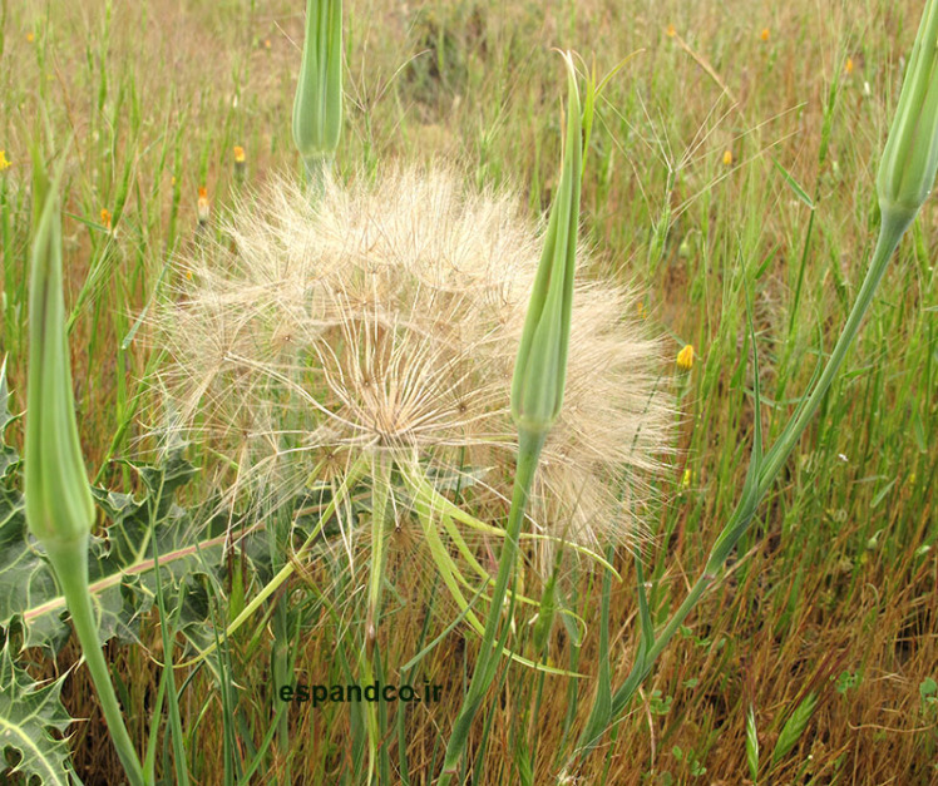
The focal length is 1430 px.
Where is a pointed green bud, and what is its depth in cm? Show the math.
Position in the image: (50, 391)
Endpoints: (35, 154), (58, 545)
Apparent size = √((58 − 35)² + (545 − 154)²) = 392 px
Real size ≈ 5.9 cm
Distance from the camera = focal length × real size ÷ apparent size = 1430 × 5.9 ÷ 392 = 21.5 cm
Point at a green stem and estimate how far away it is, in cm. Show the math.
Position in the image: (764, 473)
Endpoints: (568, 766), (907, 221)
Apparent size = √((907 − 568)² + (766 − 221)²) = 642 px
Real size ≈ 12.8 cm
Distance from the camera = focal length × real size ÷ apparent size = 1430 × 12.8 ÷ 642 = 28.5 cm
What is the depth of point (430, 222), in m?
0.338
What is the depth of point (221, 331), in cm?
33.0
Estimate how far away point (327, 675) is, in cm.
35.4
